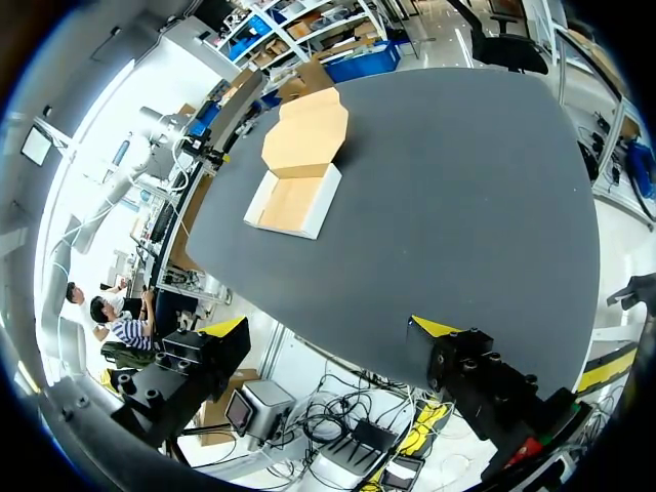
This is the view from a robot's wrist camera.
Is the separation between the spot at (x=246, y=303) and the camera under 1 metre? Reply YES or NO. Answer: NO.
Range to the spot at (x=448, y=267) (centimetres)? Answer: I'd say 25.1 centimetres.
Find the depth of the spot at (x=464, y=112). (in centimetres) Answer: Around 30.0 centimetres.
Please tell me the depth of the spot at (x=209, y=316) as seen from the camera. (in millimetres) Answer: Approximately 1765 millimetres.
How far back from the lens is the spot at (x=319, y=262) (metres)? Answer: Roughly 0.365 metres from the viewpoint.
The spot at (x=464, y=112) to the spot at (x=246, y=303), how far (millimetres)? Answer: Roughly 1693 millimetres in a straight line.
